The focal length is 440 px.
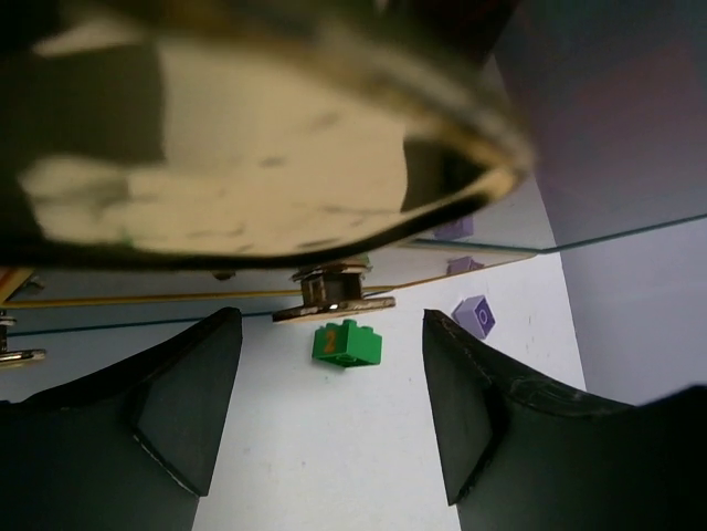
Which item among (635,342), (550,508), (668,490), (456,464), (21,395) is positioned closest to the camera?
(668,490)

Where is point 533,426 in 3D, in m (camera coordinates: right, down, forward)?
(0.026, 0.022, 0.060)

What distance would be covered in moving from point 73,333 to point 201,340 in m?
0.113

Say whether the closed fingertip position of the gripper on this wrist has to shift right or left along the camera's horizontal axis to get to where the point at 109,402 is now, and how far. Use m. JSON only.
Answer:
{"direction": "left", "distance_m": 0.033}

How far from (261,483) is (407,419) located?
0.135m

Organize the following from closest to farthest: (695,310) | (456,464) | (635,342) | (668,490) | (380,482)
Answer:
(668,490) < (456,464) < (380,482) < (695,310) < (635,342)

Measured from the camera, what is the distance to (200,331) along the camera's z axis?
118 mm

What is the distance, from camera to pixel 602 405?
0.224 ft

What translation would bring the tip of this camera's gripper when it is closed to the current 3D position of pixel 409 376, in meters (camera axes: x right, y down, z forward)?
(0.057, 0.069, 0.199)

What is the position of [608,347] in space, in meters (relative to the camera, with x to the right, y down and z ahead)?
(0.410, 0.122, 0.671)

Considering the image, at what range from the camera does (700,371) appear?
23.25 inches

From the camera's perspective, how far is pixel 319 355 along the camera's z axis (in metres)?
0.277

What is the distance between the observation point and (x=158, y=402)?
86 mm

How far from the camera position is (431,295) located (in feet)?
1.298

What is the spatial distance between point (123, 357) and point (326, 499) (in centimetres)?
14.9

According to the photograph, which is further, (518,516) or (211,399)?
(211,399)

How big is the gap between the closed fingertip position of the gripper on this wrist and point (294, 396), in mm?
132

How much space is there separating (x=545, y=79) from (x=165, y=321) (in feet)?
0.641

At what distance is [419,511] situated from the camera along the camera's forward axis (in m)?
0.320

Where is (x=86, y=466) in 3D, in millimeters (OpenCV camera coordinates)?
(-38, 29, 63)

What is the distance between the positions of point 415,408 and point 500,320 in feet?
0.634

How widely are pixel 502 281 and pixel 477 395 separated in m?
0.456

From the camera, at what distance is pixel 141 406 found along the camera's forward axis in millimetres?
79

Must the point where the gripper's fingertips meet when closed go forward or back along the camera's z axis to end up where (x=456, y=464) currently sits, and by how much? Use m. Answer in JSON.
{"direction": "back", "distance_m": 0.048}

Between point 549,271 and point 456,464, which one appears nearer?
point 456,464

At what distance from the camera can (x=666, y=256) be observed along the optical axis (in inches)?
25.15

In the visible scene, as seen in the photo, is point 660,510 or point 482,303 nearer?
point 660,510
